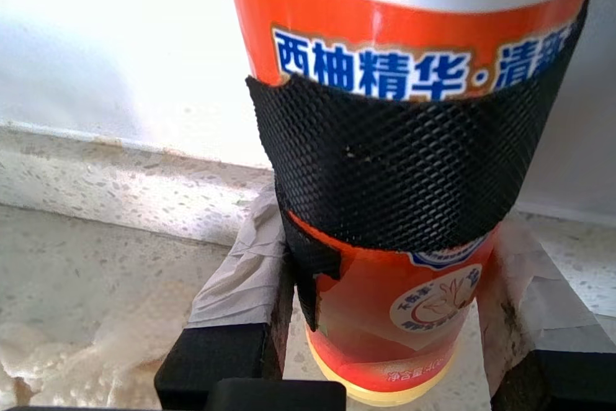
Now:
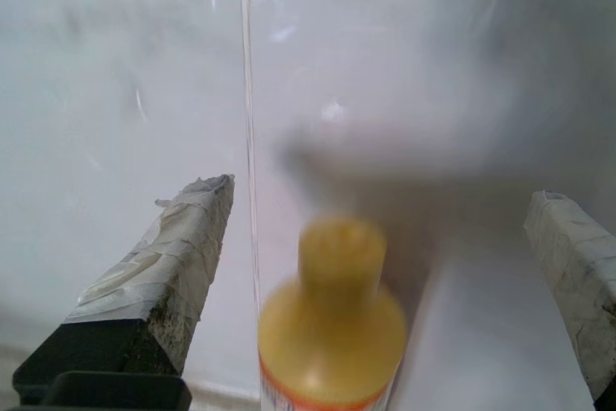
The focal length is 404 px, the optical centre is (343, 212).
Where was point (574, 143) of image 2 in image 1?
out of view
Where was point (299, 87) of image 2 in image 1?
out of view
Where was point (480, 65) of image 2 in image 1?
out of view
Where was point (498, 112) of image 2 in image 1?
out of view
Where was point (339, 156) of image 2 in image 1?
out of view
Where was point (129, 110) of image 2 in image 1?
out of view
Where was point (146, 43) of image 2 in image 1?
out of view
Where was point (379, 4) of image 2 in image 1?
out of view
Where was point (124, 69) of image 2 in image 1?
out of view
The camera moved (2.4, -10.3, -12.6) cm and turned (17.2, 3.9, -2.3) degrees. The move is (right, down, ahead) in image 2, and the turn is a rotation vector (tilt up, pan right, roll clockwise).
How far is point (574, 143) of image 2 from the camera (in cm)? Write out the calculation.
Match in image 1: out of view, so can't triangulate
Depth by eye ≈ 13.3 cm
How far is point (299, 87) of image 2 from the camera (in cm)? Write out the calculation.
Match in image 1: out of view, so can't triangulate
Depth by eye ≈ 13.7 cm
